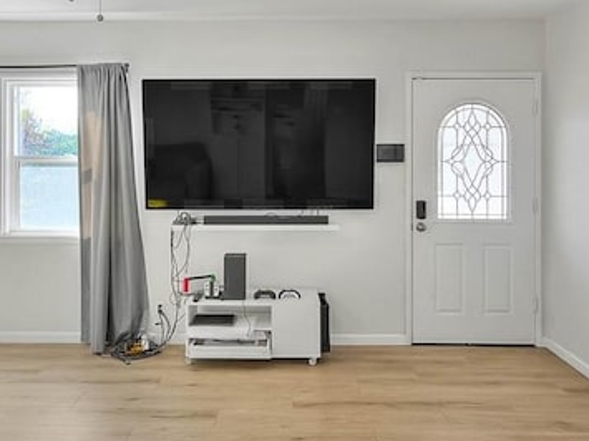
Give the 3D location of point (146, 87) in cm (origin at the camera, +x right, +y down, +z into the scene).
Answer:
(-115, -104, 431)

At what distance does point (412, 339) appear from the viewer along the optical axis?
15.3 feet

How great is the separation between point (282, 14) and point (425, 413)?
9.57 feet

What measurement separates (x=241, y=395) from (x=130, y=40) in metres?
2.80

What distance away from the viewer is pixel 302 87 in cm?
439

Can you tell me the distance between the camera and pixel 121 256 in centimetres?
432

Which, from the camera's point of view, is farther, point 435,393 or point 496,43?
point 496,43

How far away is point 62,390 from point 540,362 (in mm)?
3320

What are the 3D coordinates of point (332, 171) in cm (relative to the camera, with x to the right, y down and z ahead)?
(28, -38, 444)

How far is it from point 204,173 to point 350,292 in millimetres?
1488

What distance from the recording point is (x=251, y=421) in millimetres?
3163

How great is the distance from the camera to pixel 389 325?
4645mm

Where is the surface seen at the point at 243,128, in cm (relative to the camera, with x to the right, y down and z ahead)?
(-40, -71, 434)

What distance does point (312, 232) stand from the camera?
4537 millimetres

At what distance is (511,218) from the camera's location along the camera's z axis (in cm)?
465

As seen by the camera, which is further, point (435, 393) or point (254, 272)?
point (254, 272)

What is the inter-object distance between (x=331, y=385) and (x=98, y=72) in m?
2.85

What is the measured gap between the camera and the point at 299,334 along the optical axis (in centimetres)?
413

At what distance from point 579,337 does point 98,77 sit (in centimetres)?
395

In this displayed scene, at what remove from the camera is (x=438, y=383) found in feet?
12.6
